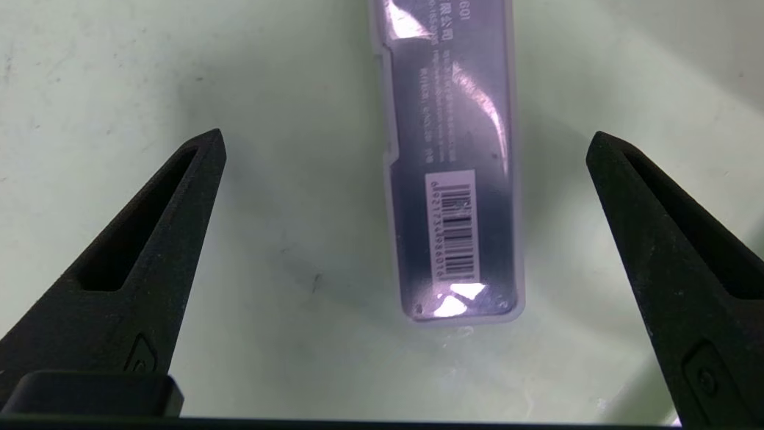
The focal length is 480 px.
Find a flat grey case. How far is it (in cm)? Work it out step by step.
Position in the image: (450, 84)
Edges: (387, 114), (511, 106)
Size in pixels = √((511 - 387)² + (114 - 106)²) = 124 px
Actual size ≈ 3.2 cm
Depth = focal length × actual size / size in pixels = 480 × 3.2 / 124 = 12.4 cm
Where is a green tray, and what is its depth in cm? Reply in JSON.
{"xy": [73, 46], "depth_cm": 13.8}
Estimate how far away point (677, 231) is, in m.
0.083
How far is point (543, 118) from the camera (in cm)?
13.5
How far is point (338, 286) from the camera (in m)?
0.147
